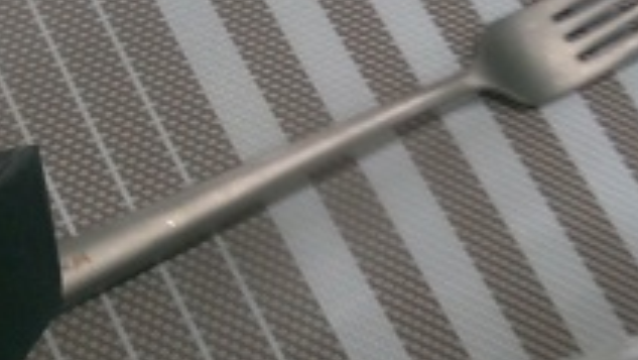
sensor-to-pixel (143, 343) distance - 126 mm
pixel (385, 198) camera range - 141 mm
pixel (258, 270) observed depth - 133 mm
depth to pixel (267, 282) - 132 mm
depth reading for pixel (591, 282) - 140 mm
